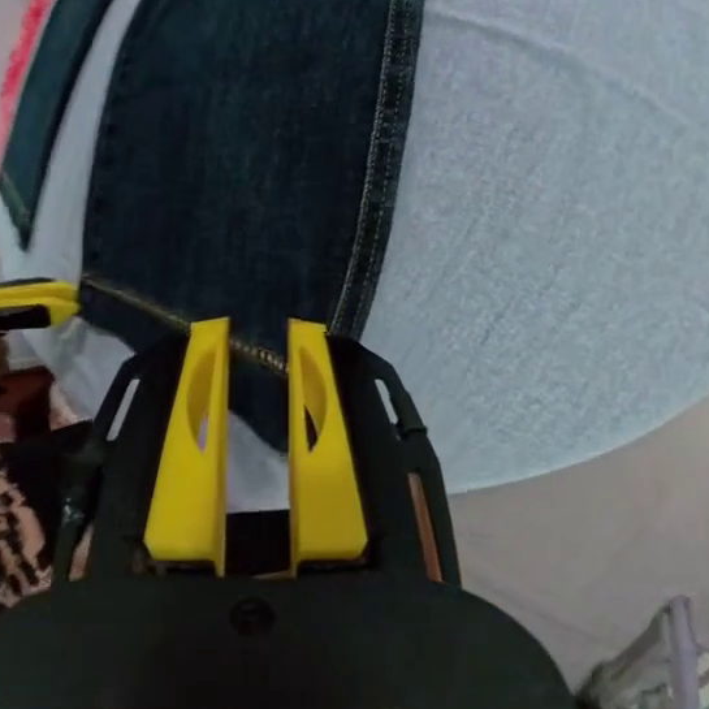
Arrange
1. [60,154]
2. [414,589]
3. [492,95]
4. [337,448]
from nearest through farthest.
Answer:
[414,589] → [337,448] → [492,95] → [60,154]

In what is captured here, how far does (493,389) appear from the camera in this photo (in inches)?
5.95

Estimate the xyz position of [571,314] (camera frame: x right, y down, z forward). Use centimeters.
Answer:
(8.8, -1.5, 13.5)

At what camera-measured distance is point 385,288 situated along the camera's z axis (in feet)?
0.537

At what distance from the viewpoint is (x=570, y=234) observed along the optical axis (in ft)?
0.427

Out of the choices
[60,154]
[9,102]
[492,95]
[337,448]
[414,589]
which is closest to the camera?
[414,589]

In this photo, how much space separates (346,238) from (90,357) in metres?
0.274

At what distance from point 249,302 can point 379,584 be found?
0.534 feet

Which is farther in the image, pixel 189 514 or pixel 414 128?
pixel 414 128

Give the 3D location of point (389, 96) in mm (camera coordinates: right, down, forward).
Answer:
(23, -117, 143)

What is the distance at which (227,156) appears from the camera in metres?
0.180

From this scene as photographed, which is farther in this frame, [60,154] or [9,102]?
[9,102]

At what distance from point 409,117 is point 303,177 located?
59 millimetres

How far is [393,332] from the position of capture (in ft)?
0.541

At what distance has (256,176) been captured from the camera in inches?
6.89

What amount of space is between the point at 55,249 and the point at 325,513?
410mm

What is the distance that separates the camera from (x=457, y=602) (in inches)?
2.04

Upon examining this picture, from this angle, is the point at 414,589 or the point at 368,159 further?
the point at 368,159

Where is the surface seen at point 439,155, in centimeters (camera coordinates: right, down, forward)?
(4.1, -8.5, 14.4)

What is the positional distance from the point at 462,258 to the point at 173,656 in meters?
0.156

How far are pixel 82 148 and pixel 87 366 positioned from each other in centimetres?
22.3

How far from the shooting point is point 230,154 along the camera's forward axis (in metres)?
0.179

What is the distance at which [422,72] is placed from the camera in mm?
138
